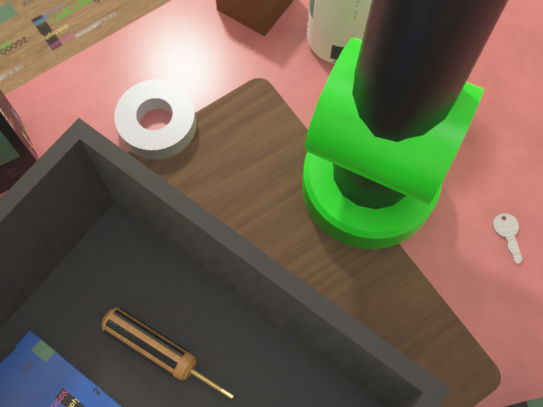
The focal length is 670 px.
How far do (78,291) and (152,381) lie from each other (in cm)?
9.5

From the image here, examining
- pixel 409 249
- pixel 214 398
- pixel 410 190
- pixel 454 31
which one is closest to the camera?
pixel 454 31

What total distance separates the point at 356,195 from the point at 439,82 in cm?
16.4

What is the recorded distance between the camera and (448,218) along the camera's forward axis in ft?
1.850

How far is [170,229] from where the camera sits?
0.503 metres

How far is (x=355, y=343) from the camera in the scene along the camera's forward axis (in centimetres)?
40.6

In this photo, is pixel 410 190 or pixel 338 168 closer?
pixel 410 190

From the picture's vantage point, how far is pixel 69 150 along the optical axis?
452 mm

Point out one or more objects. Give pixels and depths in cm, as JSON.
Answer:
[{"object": "key", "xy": [508, 233], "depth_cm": 55.6}, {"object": "screwdriver", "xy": [153, 346], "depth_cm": 49.7}]

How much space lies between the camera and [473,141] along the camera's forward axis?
59.0cm

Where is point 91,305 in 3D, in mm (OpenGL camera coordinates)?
(-144, -82, -529)

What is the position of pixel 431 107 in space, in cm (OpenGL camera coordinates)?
(9.2, 5.5, -38.7)

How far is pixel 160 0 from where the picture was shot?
179.3 cm

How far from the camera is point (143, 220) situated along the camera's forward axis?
544mm

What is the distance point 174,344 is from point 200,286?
0.054 metres

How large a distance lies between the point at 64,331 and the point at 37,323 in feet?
0.075

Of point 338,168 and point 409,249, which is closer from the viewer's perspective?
point 338,168

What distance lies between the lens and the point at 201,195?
56.9cm
